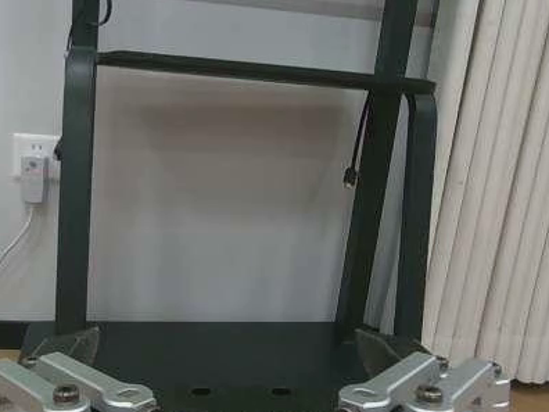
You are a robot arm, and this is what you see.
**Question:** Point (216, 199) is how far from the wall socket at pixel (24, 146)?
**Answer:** 368 millimetres

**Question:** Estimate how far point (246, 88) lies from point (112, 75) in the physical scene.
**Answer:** 242 millimetres

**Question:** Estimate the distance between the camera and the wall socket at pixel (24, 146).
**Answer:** 924 millimetres

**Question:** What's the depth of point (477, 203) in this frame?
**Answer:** 1012 millimetres

